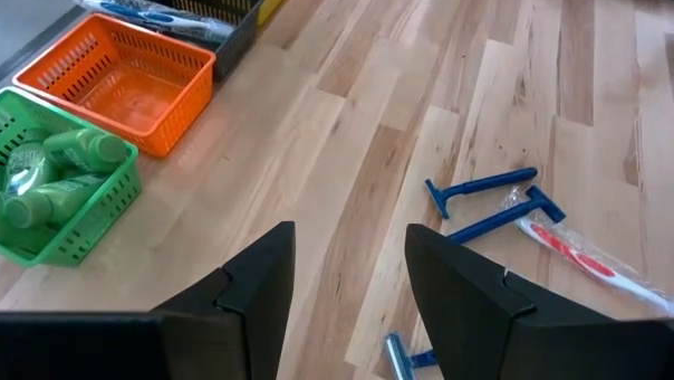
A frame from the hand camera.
Is the orange bin at [124, 76] closer to the right or left edge of the photo?
Answer:
Left
If I rotate the picture 270 degrees clockwise, is the gripper above or below the bright green bottle at [89, 150]?
Answer:
Above
